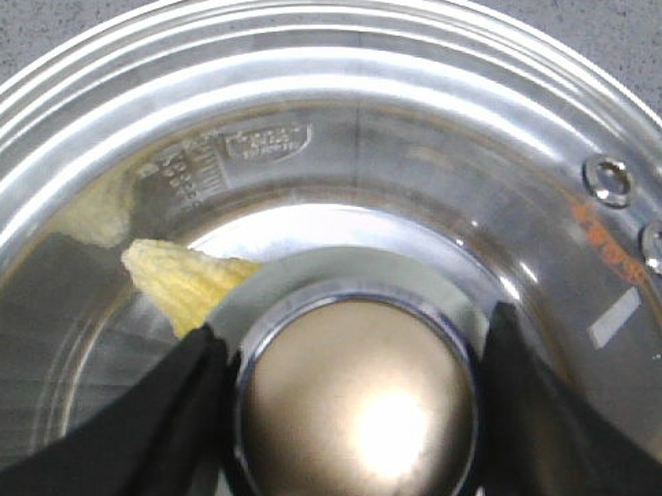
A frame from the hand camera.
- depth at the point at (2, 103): 18.1 centimetres
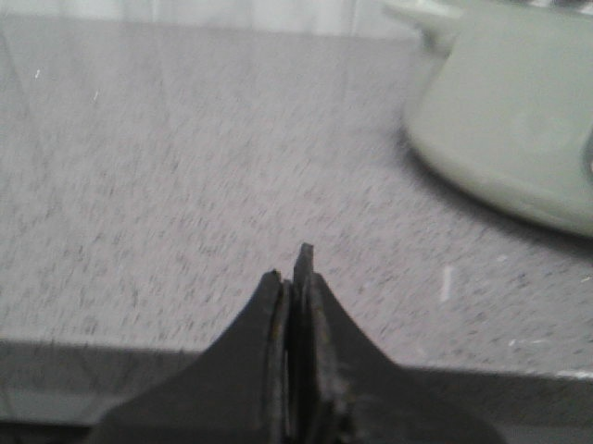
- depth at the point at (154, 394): 5.9 centimetres
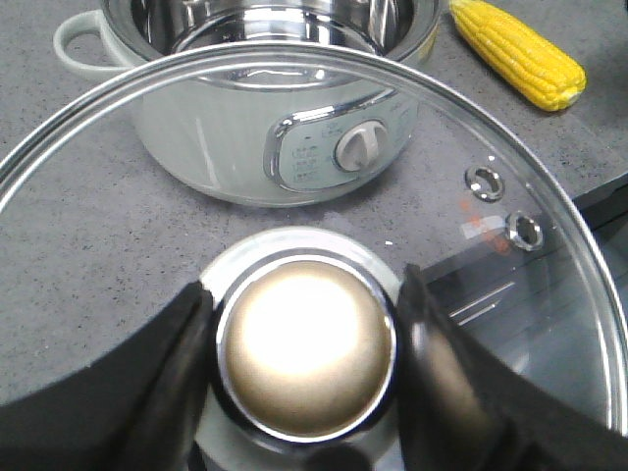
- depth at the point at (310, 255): 11.3 centimetres
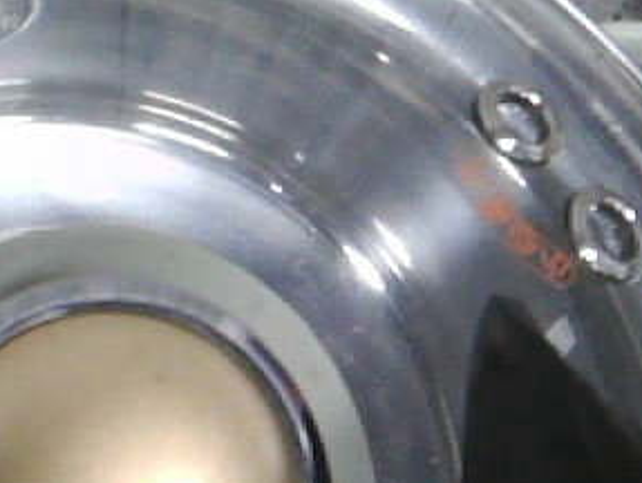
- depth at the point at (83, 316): 11.3 centimetres
